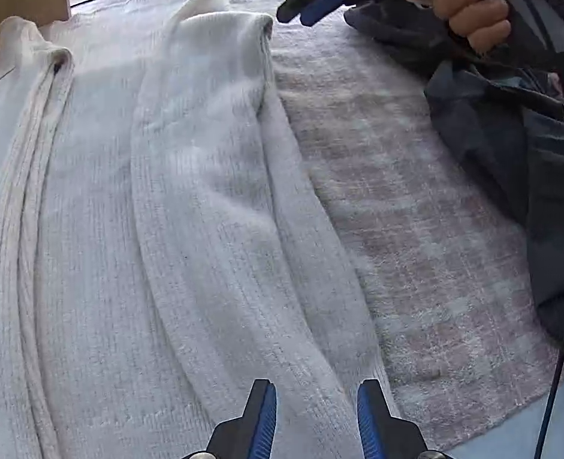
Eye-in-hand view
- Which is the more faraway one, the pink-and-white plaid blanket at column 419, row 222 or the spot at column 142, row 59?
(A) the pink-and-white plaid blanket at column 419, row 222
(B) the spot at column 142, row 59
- (B) the spot at column 142, row 59
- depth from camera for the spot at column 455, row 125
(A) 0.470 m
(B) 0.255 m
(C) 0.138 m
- (B) 0.255 m
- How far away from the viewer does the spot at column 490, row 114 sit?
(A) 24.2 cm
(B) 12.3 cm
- (A) 24.2 cm
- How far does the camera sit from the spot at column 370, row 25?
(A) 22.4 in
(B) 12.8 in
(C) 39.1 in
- (B) 12.8 in
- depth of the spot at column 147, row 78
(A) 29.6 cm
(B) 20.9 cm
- (A) 29.6 cm
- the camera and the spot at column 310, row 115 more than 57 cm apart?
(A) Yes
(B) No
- (B) No
